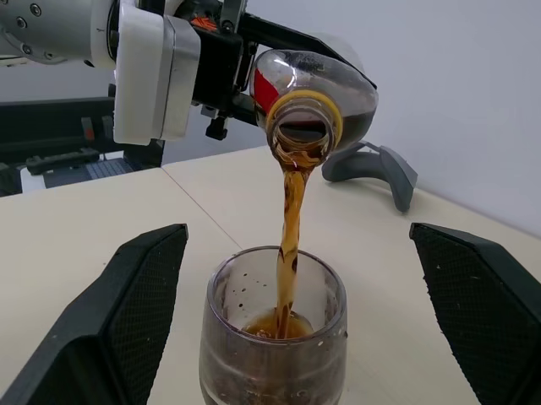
Q1. If I drew a straight line from the surface at (459,289) to the surface at (402,171), how long would it be? Tell me briefly.
A1. About 47.5 cm.

Q2. Tell me which of the surface at (480,279) and the surface at (175,36) sits nearer to the lens. Tell me briefly.
A2. Going with the surface at (480,279).

Q3. Checking: how far is the surface at (175,36) from the surface at (143,24)? Tell me briefly.
A3. Close to 1.3 cm.

Q4. does the surface at (150,70) sit closer to the lens than the surface at (459,289) does
Reply YES or NO.
A4. NO

Q5. Let me know the depth of the surface at (471,348). Tell me briefly.
A5. Around 7.3 cm.

Q6. I'm trying to tell which is farther from the camera, the surface at (143,24) or the surface at (402,171). Answer in a sentence.
A6. The surface at (402,171), it's more distant.

